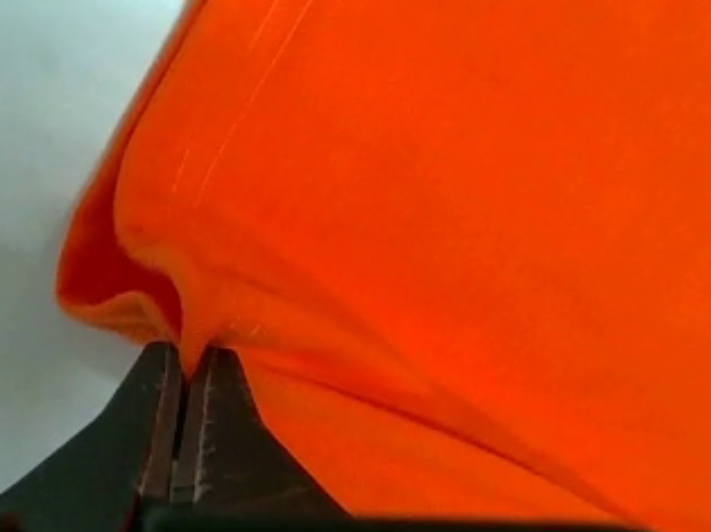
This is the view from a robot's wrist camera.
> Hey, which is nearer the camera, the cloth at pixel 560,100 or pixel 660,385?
The cloth at pixel 560,100
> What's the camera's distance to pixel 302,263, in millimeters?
Approx. 189 millimeters
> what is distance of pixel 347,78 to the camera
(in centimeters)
Approx. 17.9 centimeters
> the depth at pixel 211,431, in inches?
Approx. 4.0 inches
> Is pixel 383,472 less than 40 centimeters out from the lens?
Yep
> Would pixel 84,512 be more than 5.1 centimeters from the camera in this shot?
Yep
